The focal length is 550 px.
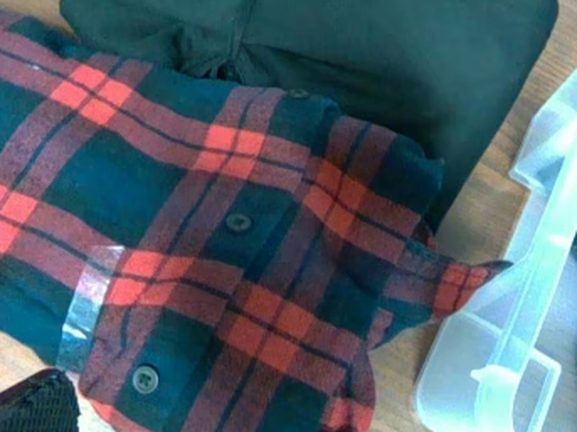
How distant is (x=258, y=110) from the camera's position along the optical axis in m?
0.275

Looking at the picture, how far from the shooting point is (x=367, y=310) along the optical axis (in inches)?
9.48

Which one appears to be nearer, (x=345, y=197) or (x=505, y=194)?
(x=345, y=197)

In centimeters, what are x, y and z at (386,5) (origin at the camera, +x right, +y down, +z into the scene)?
(5.9, -12.7, 32.2)

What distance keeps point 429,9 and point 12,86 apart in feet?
0.776

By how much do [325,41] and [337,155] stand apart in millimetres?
83

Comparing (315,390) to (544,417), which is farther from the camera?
(544,417)

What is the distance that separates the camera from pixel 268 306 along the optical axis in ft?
0.766

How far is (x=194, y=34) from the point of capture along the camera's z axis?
0.996ft

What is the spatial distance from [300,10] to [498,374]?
224 mm

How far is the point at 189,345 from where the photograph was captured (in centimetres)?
23.1

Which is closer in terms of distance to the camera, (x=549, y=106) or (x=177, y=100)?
(x=177, y=100)

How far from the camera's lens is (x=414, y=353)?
12.55 inches

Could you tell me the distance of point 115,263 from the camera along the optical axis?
0.244 metres

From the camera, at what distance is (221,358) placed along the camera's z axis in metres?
0.229

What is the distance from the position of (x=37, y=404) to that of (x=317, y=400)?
5.87 inches

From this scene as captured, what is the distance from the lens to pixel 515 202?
1.167 ft

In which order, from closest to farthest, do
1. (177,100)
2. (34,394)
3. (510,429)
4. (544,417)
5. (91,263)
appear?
(34,394)
(510,429)
(91,263)
(177,100)
(544,417)

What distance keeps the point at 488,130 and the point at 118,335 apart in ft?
0.767

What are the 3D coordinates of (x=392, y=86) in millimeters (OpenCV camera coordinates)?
(60, -74, 306)

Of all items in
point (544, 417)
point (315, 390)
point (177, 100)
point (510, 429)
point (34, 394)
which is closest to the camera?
point (34, 394)

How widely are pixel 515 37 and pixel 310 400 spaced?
25.8 centimetres

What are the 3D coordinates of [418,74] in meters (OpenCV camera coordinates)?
(0.075, -0.082, 0.310)
